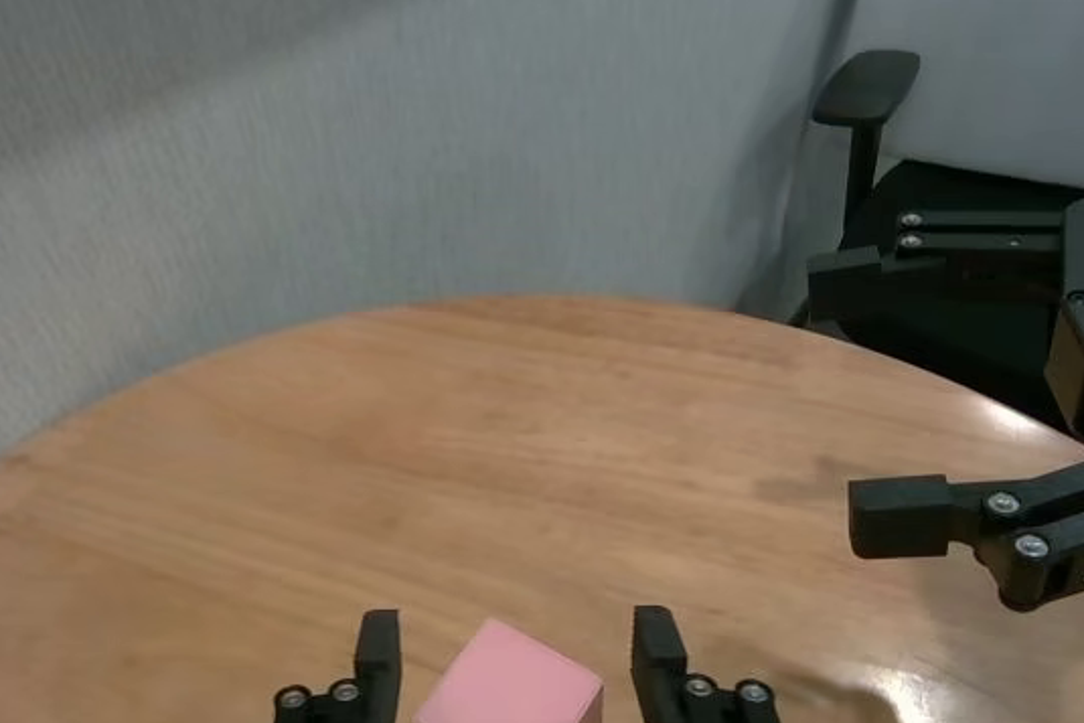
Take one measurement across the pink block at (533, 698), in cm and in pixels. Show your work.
True size ≈ 3.8 cm
Edges: (423, 705), (603, 694)
Size in the image = √((603 − 423)² + (705 − 694)²) = 180 px
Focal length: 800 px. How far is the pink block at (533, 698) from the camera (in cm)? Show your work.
Depth = focal length × true size ÷ size in the image = 800 × 3.8 ÷ 180 = 16.9 cm
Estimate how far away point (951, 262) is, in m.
0.204
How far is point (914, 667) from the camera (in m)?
0.256
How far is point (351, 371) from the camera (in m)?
0.402
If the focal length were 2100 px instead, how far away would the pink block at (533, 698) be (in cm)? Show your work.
Depth = focal length × true size ÷ size in the image = 2100 × 3.8 ÷ 180 = 44.3 cm
